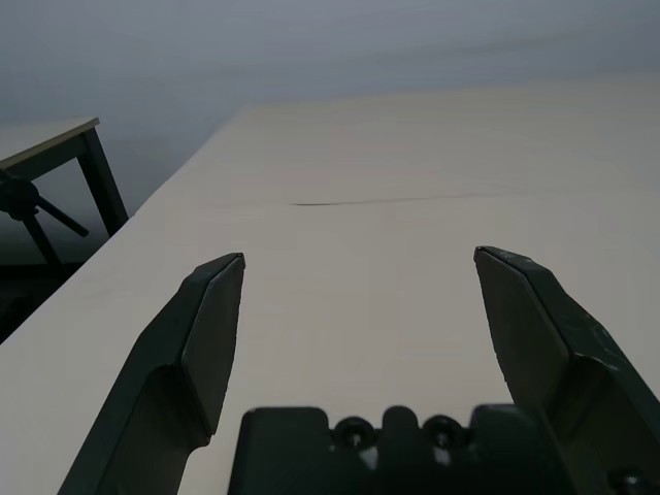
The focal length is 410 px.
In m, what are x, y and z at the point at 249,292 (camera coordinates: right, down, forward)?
(-0.065, 0.033, 0.320)

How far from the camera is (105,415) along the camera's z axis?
0.227 feet

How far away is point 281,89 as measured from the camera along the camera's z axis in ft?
3.257

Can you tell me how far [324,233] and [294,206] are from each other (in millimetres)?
77

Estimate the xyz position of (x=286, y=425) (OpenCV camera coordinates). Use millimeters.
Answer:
(-7, 28, 64)

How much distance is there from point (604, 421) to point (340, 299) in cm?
23.3

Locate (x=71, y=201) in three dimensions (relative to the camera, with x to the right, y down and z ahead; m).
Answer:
(-0.927, -0.172, 1.428)

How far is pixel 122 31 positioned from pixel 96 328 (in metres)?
0.982

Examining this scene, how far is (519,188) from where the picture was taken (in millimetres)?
436

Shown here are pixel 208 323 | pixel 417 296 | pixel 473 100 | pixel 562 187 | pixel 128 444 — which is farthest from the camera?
pixel 473 100

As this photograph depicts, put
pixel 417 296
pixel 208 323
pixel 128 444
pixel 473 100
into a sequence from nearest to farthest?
1. pixel 128 444
2. pixel 208 323
3. pixel 417 296
4. pixel 473 100

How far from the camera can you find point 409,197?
0.443 metres

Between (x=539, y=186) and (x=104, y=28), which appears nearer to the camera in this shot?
(x=539, y=186)

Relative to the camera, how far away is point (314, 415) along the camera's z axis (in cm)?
6.6

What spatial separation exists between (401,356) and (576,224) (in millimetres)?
226

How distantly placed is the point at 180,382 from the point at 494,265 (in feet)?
0.272

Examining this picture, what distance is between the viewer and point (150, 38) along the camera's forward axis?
0.989 m

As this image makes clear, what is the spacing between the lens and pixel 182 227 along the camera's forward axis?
43.5 cm

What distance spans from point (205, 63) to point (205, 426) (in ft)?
3.523

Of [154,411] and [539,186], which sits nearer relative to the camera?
[154,411]

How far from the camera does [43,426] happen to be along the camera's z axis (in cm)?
22.4

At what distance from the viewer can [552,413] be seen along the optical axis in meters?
0.082

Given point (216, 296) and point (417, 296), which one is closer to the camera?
point (216, 296)
